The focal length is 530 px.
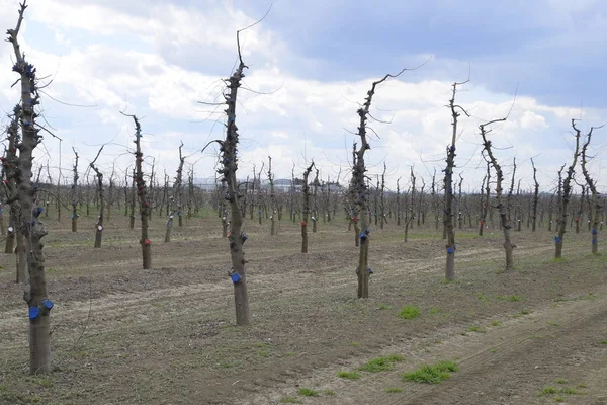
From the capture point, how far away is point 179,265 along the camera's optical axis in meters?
22.2

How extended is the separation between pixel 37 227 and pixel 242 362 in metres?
3.17

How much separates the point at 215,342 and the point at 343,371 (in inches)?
87.0

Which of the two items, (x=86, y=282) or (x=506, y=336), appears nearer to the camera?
(x=506, y=336)

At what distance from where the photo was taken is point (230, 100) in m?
9.53

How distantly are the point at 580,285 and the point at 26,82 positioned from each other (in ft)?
50.4

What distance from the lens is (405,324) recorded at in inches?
396

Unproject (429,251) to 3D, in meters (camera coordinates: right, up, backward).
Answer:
(7.16, -2.79, -30.30)

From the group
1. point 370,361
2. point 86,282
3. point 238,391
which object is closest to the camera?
point 238,391

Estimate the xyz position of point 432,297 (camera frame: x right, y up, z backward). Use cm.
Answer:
(321, -235, -1326)

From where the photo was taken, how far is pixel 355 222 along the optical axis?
2736 cm

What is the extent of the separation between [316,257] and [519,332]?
15.4 m

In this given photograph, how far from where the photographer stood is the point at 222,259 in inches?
958

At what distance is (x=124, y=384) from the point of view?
6.34 m

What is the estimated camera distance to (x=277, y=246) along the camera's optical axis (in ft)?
102

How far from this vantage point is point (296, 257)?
2452 centimetres

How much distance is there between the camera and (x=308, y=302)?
13281 mm

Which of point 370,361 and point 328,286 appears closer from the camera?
point 370,361

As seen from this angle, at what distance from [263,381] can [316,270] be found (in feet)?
51.0

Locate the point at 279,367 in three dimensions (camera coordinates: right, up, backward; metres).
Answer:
(-0.32, -2.24, -7.28)

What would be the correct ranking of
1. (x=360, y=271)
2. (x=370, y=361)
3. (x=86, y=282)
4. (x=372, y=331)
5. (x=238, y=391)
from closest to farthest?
(x=238, y=391) → (x=370, y=361) → (x=372, y=331) → (x=360, y=271) → (x=86, y=282)

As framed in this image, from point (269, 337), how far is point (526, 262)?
1708cm
